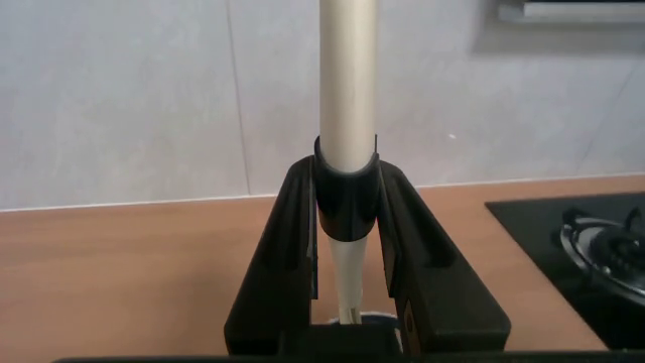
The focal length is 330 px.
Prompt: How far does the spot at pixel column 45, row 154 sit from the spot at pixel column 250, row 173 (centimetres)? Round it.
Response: 38

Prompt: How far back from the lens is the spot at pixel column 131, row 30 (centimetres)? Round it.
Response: 51

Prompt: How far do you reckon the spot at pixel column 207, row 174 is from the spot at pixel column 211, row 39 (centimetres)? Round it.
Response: 26

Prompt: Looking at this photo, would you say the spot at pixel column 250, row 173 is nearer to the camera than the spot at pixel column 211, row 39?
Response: No.

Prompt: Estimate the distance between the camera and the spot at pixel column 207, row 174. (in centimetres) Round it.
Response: 67

